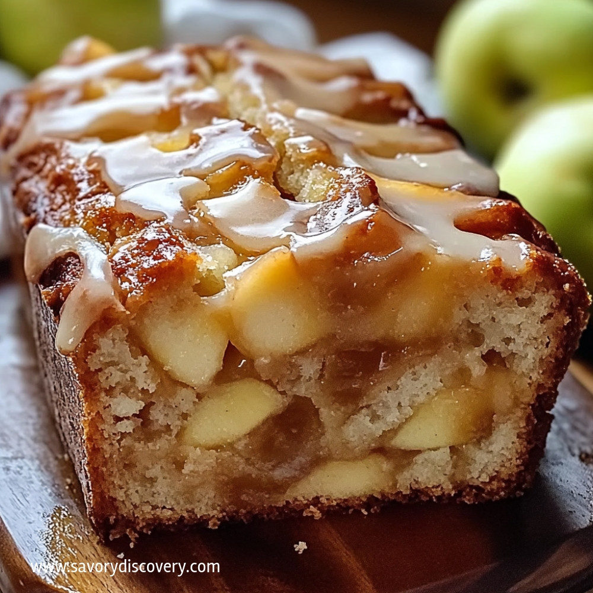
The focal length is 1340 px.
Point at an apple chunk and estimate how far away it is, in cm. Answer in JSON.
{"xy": [274, 308], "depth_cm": 30.8}
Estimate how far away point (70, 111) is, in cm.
37.5
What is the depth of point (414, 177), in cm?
34.4
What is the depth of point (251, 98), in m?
0.372
